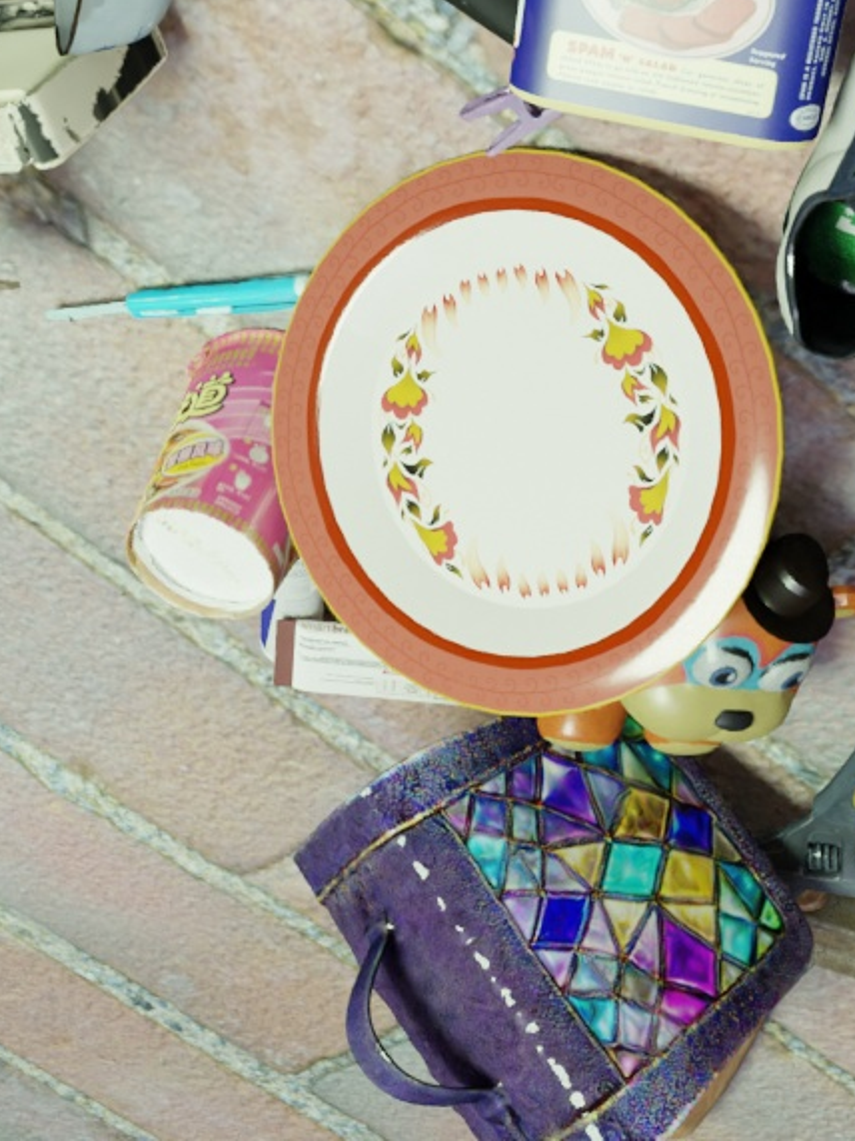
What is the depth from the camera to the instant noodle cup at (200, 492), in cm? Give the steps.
Edges: (224, 332), (235, 619)
Physical size across the view ≈ 13.1 cm
Size in pixels = √((235 - 224)² + (619 - 332)²) = 287 px
Focal length ≈ 1830 px
Depth = focal length × physical size / size in pixels = 1830 × 13.1 / 287 = 83.5 cm
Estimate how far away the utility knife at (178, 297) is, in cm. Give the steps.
Edges: (48, 315), (302, 290)
Physical size across the view ≈ 11.7 cm
Size in pixels = √((302 - 48)² + (315 - 290)²) = 255 px
Depth = focal length × physical size / size in pixels = 1830 × 11.7 / 255 = 84.0 cm
